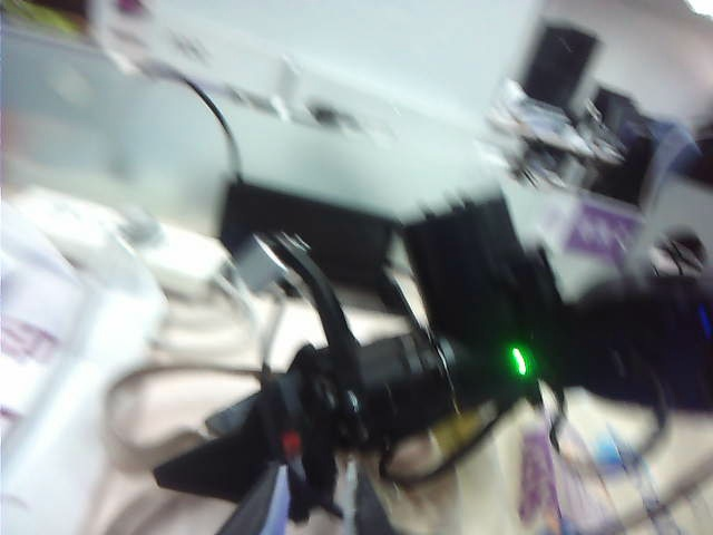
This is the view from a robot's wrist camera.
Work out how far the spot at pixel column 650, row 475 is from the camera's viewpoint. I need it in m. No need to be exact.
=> About 0.44 m.
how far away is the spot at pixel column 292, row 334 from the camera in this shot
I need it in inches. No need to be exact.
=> About 20 in.
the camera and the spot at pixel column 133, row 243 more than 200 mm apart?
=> Yes.
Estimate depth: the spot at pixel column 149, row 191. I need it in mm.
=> About 637 mm.
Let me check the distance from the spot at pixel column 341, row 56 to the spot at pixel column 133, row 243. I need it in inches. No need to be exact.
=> About 18 in.
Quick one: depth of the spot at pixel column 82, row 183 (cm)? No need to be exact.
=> About 62 cm.
